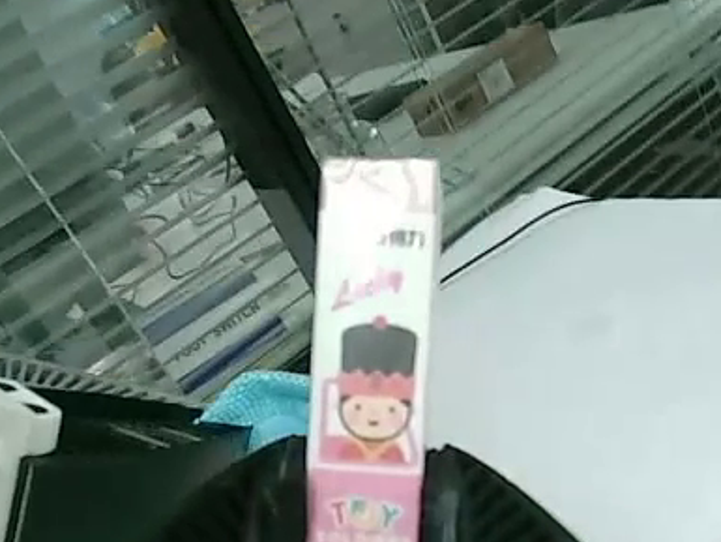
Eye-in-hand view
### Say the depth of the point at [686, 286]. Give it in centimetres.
48.9 centimetres

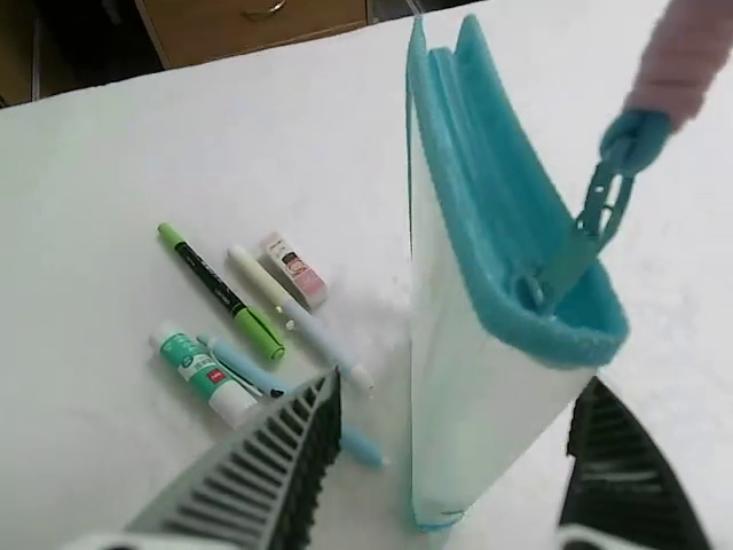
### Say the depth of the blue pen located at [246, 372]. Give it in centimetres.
29.0 centimetres

